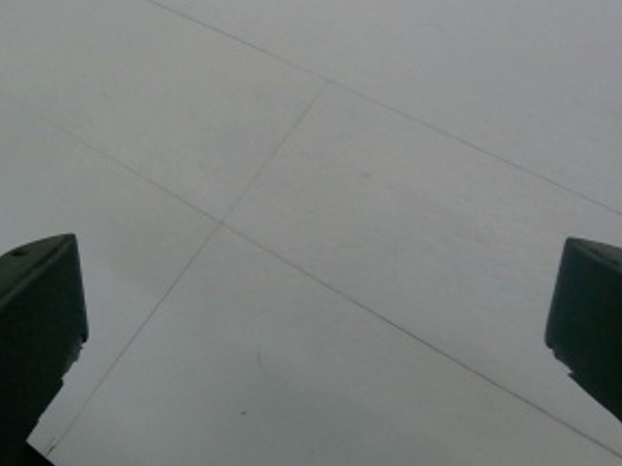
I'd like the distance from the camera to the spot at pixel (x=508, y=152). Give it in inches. Around 8.7 inches.
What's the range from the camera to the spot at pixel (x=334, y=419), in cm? It's 17.2 centimeters away.
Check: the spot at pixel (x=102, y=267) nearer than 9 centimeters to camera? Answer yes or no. no
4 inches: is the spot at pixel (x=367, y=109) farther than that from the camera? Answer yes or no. yes
